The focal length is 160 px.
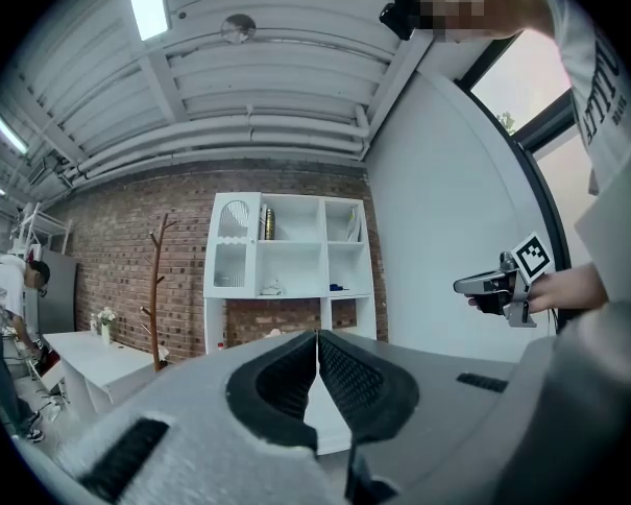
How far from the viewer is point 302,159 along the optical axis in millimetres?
1479

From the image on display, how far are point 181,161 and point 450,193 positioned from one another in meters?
2.326

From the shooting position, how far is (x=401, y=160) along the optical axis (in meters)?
1.083

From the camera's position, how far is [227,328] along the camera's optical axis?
39.11 inches

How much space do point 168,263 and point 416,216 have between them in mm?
1934

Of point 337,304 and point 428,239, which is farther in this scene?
point 337,304

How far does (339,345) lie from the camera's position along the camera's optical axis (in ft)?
0.281

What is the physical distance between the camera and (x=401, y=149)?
107.1 centimetres

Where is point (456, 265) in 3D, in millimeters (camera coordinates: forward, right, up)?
(692, 770, -70)

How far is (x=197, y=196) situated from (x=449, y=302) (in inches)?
80.20

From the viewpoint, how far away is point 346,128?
3.526ft

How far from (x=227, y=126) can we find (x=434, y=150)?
4.947ft

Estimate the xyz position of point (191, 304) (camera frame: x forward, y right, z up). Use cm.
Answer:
(97.5, -93.6, -38.9)

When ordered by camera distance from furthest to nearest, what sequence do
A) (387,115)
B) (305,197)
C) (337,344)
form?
(387,115) → (305,197) → (337,344)

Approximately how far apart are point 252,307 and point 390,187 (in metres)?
1.482

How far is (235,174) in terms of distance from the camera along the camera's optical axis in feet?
4.267

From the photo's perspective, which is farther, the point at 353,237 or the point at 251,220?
the point at 353,237

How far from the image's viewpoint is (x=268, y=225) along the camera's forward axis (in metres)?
0.951

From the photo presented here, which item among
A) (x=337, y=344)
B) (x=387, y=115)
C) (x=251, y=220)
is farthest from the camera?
(x=387, y=115)

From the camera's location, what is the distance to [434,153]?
0.777 meters

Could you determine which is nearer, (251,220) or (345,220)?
(251,220)

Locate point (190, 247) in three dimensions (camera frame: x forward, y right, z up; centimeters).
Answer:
(107.4, -100.7, 4.0)

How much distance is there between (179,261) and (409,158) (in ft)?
6.452
